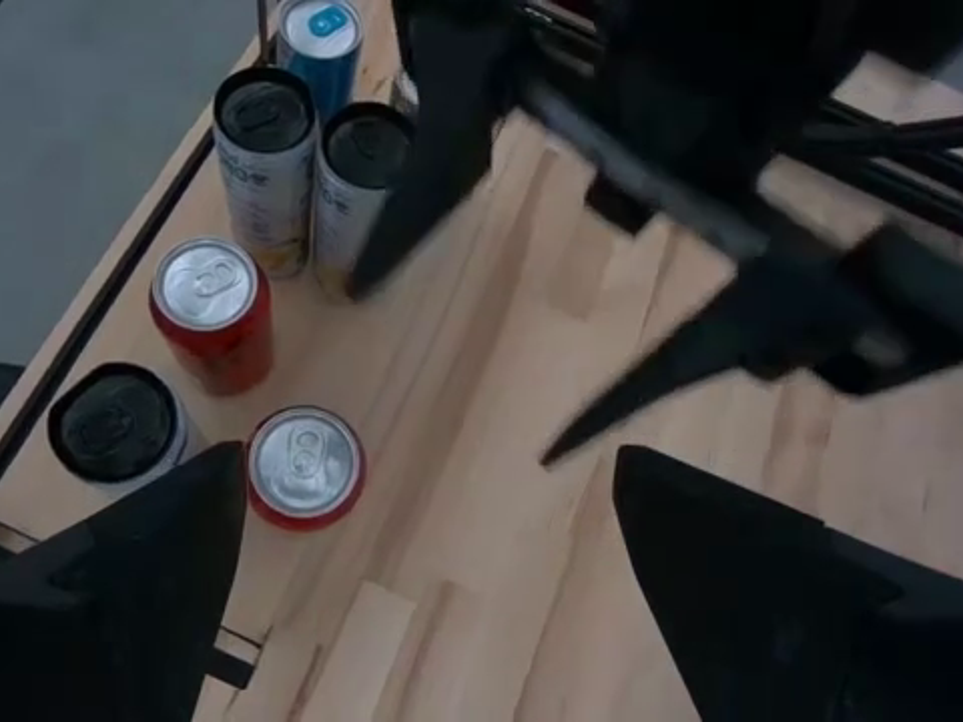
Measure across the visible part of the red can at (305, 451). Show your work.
Real size ≈ 6.2 cm
Edge pixels: (305, 406), (305, 530)
Size in the image = 530 − 406 = 124 px
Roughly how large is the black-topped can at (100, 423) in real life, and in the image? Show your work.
Real size ≈ 5.4 cm
Edge pixels: (49, 423), (177, 423)
Size in the image = 177 − 49 = 128 px
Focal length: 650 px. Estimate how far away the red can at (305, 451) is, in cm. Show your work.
Depth = focal length × real size ÷ size in the image = 650 × 6.2 ÷ 124 = 32.5 cm
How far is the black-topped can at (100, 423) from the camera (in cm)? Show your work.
Depth = focal length × real size ÷ size in the image = 650 × 5.4 ÷ 128 = 27.4 cm
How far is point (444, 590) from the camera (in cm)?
47.6
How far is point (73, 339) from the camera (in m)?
0.478
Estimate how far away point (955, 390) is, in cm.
58.9
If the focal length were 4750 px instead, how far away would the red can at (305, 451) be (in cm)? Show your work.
Depth = focal length × real size ÷ size in the image = 4750 × 6.2 ÷ 124 = 237.5 cm
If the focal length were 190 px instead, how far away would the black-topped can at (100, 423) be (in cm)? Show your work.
Depth = focal length × real size ÷ size in the image = 190 × 5.4 ÷ 128 = 8.0 cm
